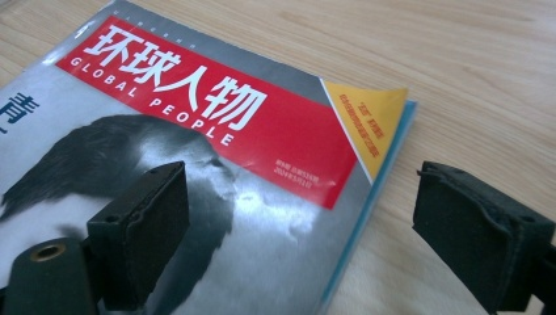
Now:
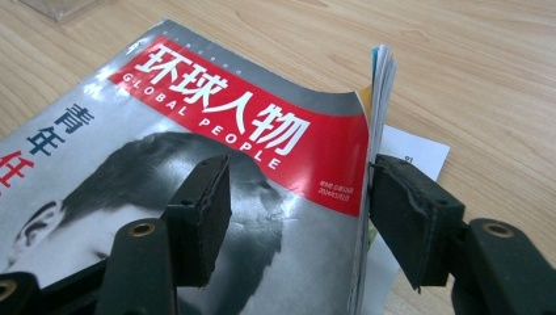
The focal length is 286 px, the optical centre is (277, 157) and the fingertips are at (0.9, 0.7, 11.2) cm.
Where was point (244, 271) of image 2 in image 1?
[191, 257]
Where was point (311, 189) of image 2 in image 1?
[266, 168]
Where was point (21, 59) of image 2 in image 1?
out of view
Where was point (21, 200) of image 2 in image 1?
out of view
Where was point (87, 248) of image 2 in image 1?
[26, 242]
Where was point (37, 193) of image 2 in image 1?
out of view
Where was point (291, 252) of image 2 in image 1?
[243, 233]
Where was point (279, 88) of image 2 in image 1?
[235, 59]
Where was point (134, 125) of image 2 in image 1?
[81, 110]
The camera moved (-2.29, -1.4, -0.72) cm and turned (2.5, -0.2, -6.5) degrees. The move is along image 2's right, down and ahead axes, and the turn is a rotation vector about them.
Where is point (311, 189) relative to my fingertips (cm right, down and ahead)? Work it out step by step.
Same point in image 1: (266, 168)
Lens distortion: small
Corrected for the turn = (266, 168) rotated by (-2.5, 0.2, 6.5) degrees = (265, 179)
Disparity in x = 265 − 311 = -46 px
Pixels from centre = 265 − 277 = -12 px
Depth = (focal length × move right − pixels from centre × move ahead) / disparity = (286 × (-2.29) − (-12) × (-0.72)) / (-46) = (-654.94 − 8.64) / (-46) = -663.58 / (-46) = 14.4 cm
Right of the camera = (x − centre x) × depth / focal length = (311 − 277) × 14.4 / 286 = 1.7 cm
Down from the camera = (y − centre y) × depth / focal length = (189 − 157) × 14.4 / 286 = 1.6 cm
Offset = (right, down, depth) − fingertips = (1.7, 1.6, 14.4) − (0.9, 0.7, 11.2) = (0.8, 0.9, 3.2) cm
Between the fingers? no
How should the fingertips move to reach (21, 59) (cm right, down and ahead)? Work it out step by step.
Same point in image 1: out of view, so can't triangulate
Depth ≈ 20.9 cm
Right of the camera ≈ -18.9 cm
Down from the camera ≈ -7.2 cm
Offset = (right, down, depth) − fingertips = (-18.9, -7.2, 20.9) − (0.9, 0.7, 11.2) = (-19.8, -7.9, 9.7) cm
Between the fingers? no
